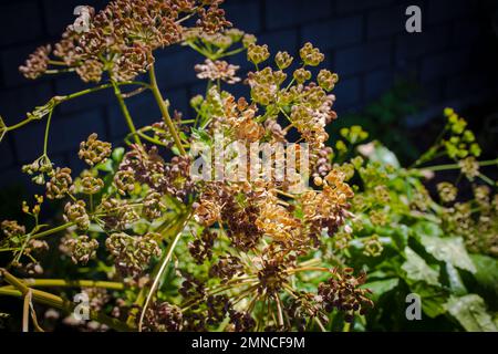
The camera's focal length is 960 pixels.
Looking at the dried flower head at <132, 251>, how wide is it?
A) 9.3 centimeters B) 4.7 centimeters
B
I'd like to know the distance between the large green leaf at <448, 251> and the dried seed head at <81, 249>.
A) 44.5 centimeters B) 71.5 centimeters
A
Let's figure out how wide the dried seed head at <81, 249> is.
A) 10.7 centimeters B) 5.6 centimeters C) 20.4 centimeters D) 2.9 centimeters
D
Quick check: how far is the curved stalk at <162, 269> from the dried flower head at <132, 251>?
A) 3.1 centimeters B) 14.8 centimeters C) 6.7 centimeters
C
